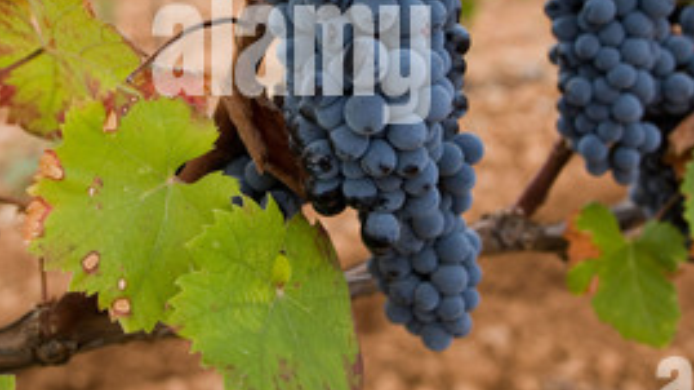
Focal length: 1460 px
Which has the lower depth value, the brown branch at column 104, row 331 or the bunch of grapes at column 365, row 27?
The bunch of grapes.
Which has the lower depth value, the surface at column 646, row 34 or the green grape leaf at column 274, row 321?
The green grape leaf at column 274, row 321.
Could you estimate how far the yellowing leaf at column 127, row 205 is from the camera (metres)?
Estimated at 0.552 metres.
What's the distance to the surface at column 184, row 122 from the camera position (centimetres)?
I'd say 55.0 centimetres.
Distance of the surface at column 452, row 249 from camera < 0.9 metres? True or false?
True
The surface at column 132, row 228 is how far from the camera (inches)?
Roughly 21.6 inches from the viewpoint.
